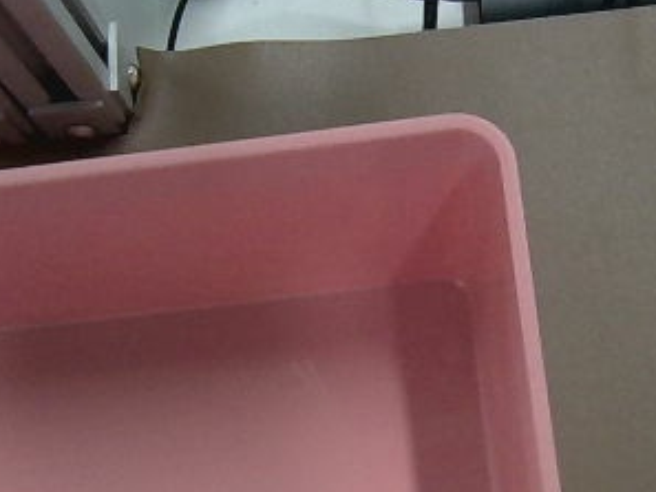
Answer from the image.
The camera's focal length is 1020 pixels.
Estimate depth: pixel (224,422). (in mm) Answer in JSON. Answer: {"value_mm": 335}
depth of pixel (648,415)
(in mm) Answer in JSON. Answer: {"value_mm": 319}
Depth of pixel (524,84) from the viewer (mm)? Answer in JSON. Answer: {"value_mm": 364}
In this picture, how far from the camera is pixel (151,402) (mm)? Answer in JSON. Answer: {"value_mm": 340}
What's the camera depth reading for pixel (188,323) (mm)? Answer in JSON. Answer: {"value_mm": 348}
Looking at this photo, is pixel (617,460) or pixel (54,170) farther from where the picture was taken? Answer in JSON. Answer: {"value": "pixel (617,460)"}
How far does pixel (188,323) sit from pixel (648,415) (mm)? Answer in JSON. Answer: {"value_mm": 155}
